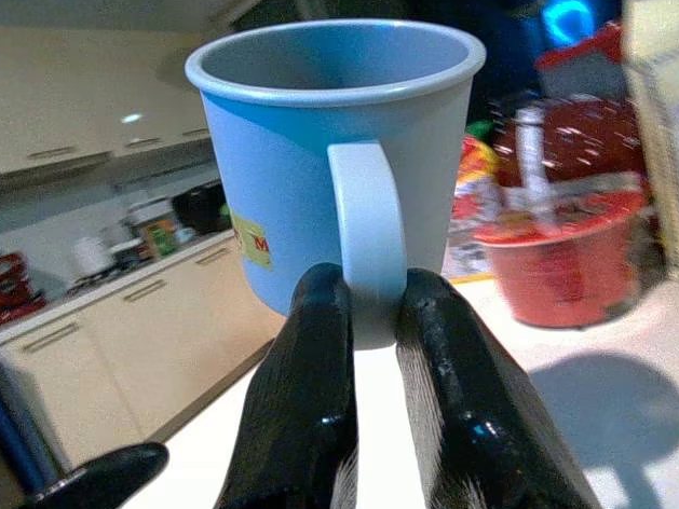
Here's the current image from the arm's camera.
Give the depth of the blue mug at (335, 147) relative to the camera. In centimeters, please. 10.1
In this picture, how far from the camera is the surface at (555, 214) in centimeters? 39.5
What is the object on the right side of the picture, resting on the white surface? A red plastic container
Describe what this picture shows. A gripper with black fingers holds a light blue mug by its handle above a white surface in a kitchen, with a red container and other items in the background.
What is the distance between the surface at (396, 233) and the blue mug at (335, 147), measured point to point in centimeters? 2.8
